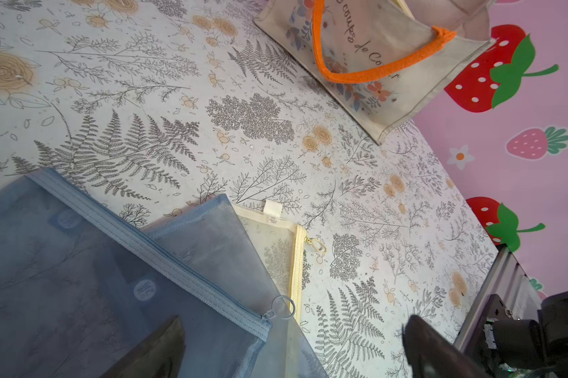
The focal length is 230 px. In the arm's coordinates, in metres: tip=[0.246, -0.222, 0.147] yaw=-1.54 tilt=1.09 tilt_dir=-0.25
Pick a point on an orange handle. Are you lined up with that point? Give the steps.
Orange handle: at (360, 76)
Where the gripper would land if lowered straight down: (226, 335)
Offset right in the image ≈ 0.126 m
Offset up in the image ≈ 0.310 m
Image right, in the arm's axes = (cos(yaw), sin(yaw)) = (cos(-1.54), sin(-1.54)) = (0.031, -1.000)
Image up, in the arm's axes = (-sin(yaw), cos(yaw)) = (1.000, 0.031)
Move = offset right · image right + offset up · image up = 0.126 · (0.031, -1.000) + 0.310 · (1.000, 0.031) = (0.314, -0.116) m
Goal = tip + move = (0.246, -0.222) + (0.314, -0.116) = (0.560, -0.338) m
Length of the move = √(0.314² + (-0.116)²) = 0.335 m
Lined up (within 0.02 m)? 0.335 ≥ 0.02, so no
